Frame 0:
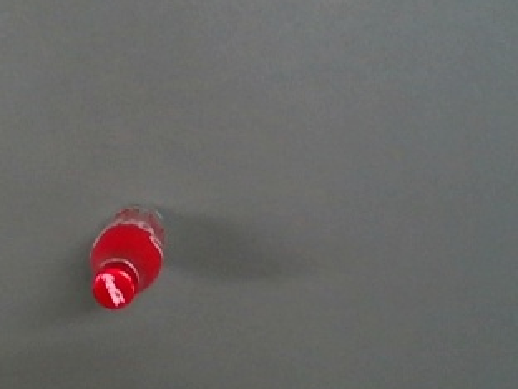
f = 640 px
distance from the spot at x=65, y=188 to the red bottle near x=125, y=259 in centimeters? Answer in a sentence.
A straight line from the spot at x=65, y=188 to the red bottle near x=125, y=259 would be 15.3cm long.

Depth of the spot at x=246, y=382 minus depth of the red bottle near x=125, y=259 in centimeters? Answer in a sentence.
The difference in camera distance, the spot at x=246, y=382 minus the red bottle near x=125, y=259, is 16.4cm.

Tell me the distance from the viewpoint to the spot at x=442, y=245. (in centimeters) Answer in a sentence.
In this image, the depth of the spot at x=442, y=245 is roughly 61.5cm.

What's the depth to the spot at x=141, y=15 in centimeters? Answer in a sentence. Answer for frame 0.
The spot at x=141, y=15 has a depth from the camera of 55.4cm.

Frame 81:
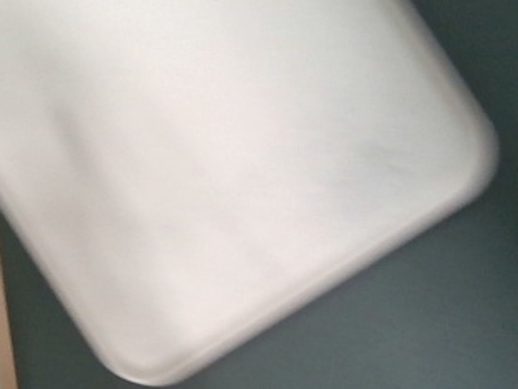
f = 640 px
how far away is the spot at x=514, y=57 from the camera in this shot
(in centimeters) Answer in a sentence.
In camera coordinates, the spot at x=514, y=57 has a depth of 41.1cm.

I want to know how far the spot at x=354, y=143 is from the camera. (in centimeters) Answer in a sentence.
The distance between the lens and the spot at x=354, y=143 is 40.9cm.

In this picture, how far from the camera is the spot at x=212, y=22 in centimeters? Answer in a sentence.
Looking through the camera, the spot at x=212, y=22 is about 40.6cm away.

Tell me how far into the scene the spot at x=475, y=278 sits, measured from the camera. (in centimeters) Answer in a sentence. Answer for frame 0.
The spot at x=475, y=278 appears at a camera distance of 62.3cm.

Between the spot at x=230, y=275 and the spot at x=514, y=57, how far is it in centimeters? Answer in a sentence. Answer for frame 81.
As the crow flies, the spot at x=514, y=57 to the spot at x=230, y=275 is 21.8cm.

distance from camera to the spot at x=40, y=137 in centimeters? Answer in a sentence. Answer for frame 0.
The camera sees the spot at x=40, y=137 at a depth of 55.4cm.

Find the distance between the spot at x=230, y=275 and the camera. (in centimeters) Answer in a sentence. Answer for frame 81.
The camera sees the spot at x=230, y=275 at a depth of 40.9cm.

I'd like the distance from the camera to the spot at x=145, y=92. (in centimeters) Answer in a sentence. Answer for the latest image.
The camera's distance to the spot at x=145, y=92 comes out to 40.5cm.

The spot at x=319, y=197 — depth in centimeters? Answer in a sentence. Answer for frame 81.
The z-distance from the camera to the spot at x=319, y=197 is 40.9cm.

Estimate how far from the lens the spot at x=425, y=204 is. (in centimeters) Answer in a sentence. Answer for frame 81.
Relative to the camera, the spot at x=425, y=204 sits at a depth of 41.1cm.

